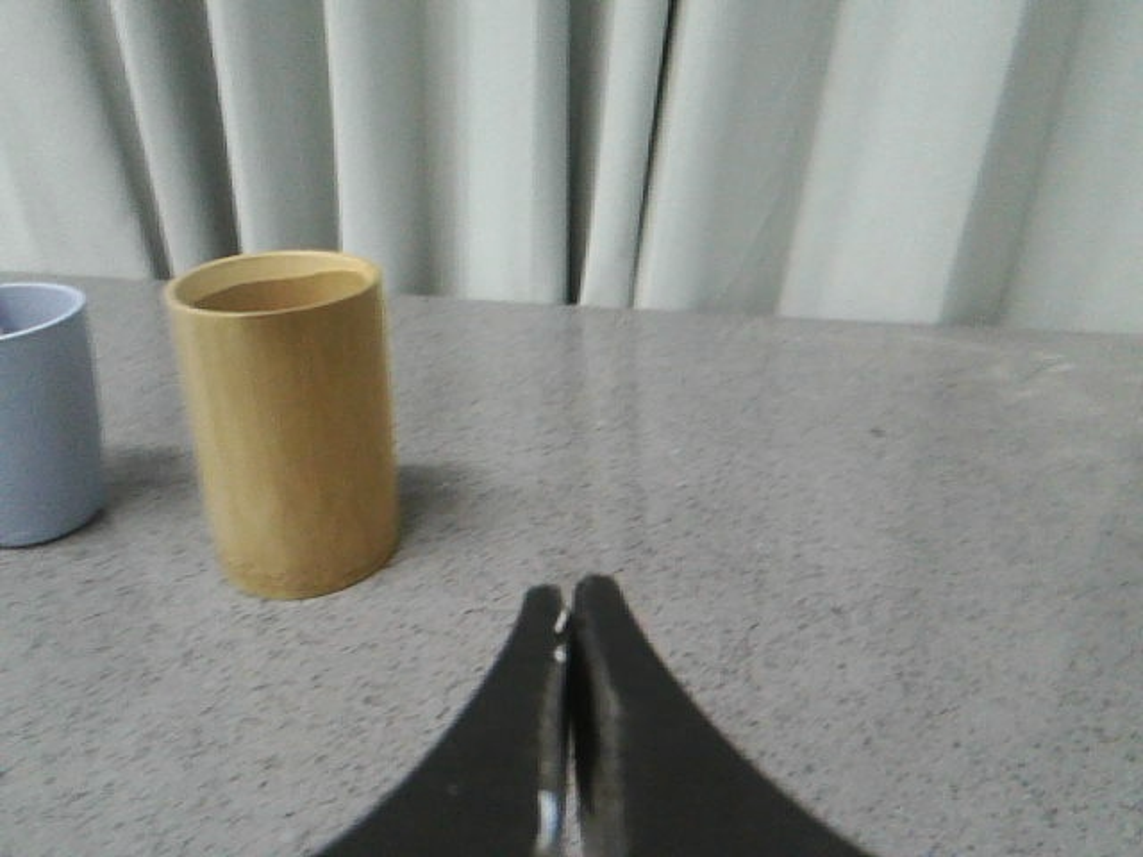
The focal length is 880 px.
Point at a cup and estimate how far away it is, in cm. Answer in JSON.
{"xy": [279, 331], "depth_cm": 31.8}
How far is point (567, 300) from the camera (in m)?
0.725
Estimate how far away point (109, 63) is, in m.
0.694
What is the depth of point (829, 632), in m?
0.359
